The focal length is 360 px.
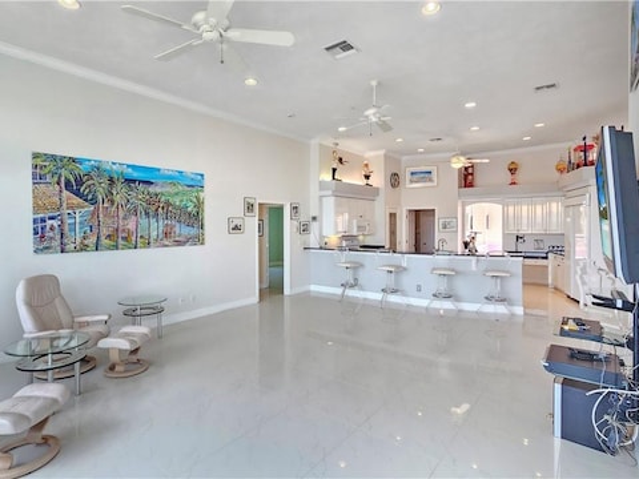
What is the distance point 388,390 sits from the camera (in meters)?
3.61

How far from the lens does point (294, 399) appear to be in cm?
335

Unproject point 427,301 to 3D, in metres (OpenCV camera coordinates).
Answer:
(2.15, 1.24, 7.46)

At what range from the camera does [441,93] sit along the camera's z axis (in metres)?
5.84

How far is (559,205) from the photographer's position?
9632 mm

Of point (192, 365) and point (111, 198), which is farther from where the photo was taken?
point (111, 198)

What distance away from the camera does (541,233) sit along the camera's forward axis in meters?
10.1

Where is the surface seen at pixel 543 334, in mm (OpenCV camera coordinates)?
(3256, 1392, 5530)

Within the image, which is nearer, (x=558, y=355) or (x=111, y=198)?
(x=558, y=355)

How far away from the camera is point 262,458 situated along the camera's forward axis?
98.4 inches

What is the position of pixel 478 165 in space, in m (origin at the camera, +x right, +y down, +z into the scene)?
(4.62, -2.16, 10.97)

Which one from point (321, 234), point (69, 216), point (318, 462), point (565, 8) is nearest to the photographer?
point (318, 462)

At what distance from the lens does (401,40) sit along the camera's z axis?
161 inches

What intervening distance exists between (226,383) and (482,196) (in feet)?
30.2

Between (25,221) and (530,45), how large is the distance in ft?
20.6

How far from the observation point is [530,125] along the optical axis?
7796 mm

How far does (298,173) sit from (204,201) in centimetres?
290

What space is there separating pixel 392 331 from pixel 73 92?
220 inches

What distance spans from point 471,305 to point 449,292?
459mm

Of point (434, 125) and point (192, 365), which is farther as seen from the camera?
point (434, 125)

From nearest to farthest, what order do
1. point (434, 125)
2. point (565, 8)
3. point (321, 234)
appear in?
point (565, 8)
point (434, 125)
point (321, 234)

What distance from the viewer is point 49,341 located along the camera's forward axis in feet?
10.9

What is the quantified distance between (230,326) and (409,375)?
9.71 ft
